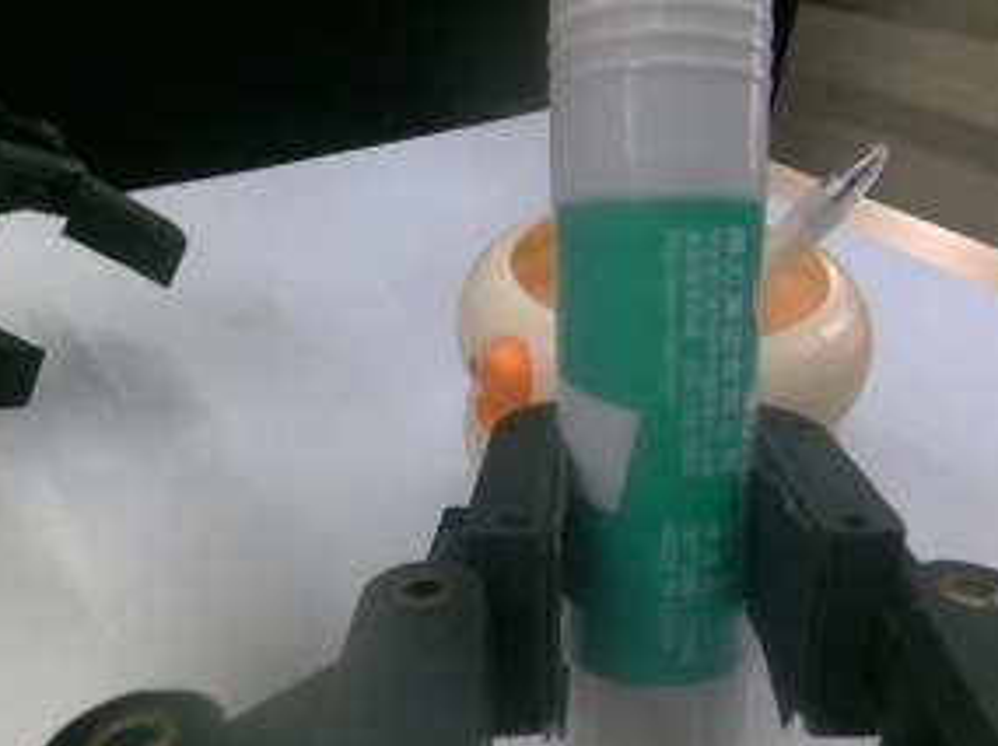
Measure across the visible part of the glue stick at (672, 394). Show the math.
Real span ≈ 2.3 cm
Endpoints: (562, 394), (751, 394)
Span in the image = 751 − 562 = 189 px
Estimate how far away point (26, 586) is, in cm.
22.0
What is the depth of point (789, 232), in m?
0.188
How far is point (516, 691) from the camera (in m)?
0.074
